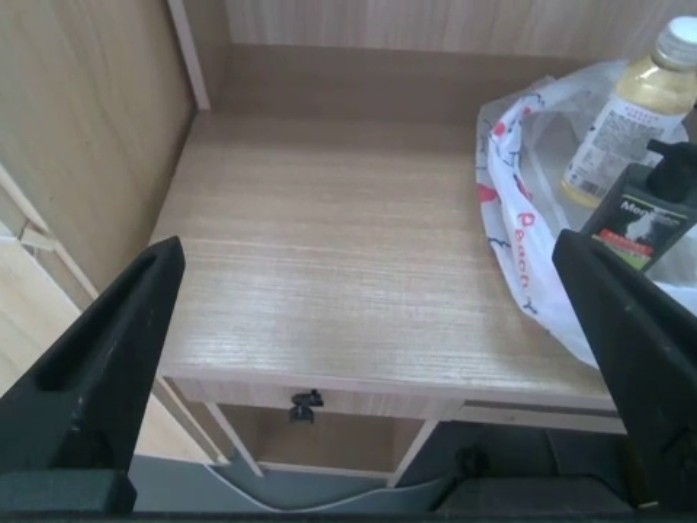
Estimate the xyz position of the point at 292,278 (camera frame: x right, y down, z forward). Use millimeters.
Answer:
(-53, 17, 448)

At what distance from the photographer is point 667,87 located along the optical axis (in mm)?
410

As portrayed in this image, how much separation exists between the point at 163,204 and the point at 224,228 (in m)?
0.102

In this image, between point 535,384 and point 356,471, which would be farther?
point 356,471

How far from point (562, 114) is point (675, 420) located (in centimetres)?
55.2

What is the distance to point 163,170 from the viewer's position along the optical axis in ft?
1.706

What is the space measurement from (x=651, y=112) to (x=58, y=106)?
0.470 meters

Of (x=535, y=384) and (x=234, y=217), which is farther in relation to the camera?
(x=234, y=217)

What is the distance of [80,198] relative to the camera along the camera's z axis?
1.259 feet

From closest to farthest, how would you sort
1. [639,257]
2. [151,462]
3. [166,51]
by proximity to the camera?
1. [639,257]
2. [166,51]
3. [151,462]

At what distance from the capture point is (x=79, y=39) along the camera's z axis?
35.9 cm

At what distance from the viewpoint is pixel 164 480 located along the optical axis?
975mm

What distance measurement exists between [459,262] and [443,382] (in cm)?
12.4

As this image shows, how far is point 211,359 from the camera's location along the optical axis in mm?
397

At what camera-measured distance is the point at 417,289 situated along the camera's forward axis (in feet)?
1.470

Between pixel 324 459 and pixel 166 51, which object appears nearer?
pixel 166 51

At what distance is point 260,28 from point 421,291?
1.396 feet

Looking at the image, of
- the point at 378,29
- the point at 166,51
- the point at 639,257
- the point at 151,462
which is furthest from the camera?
the point at 151,462

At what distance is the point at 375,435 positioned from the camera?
0.940 metres

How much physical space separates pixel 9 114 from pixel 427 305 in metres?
0.347

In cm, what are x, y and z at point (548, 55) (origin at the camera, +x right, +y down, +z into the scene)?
(26.4, -27.3, 66.5)

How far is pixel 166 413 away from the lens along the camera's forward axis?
2.138 feet

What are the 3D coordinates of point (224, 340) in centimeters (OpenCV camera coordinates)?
(-10.7, 6.9, 40.8)
